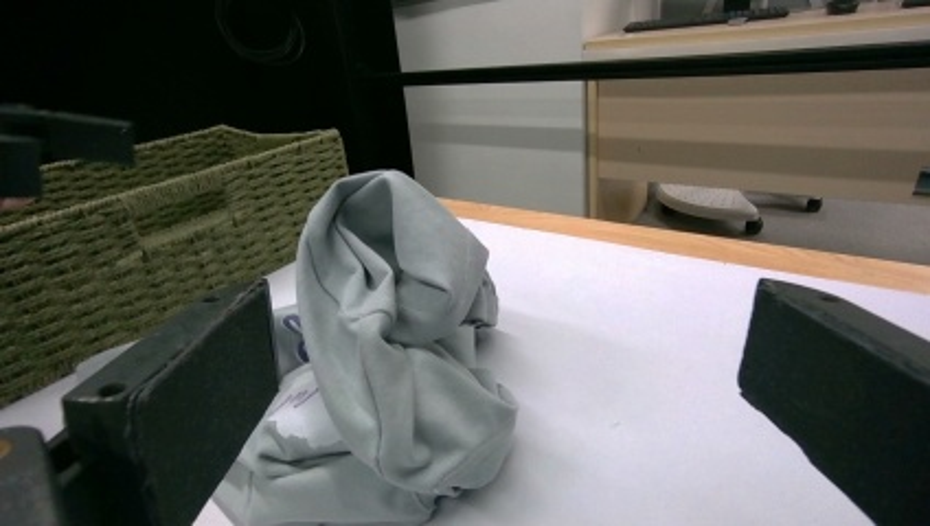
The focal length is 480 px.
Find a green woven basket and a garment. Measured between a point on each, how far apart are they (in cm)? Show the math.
Green woven basket: pixel (128, 257), depth ~ 39.0 cm
Garment: pixel (382, 435), depth ~ 18.6 cm
Offset in the image plane ~ 25.5 cm
Depth offset = 39.0 - 18.6 = 20.4 cm
Total distance = sqrt(offset in the image plane**2 + depth offset**2) = sqrt(25.5**2 + 20.4**2) = 32.7 cm
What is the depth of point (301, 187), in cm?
51.0
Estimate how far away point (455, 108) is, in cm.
168.4
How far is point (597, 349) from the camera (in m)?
0.322
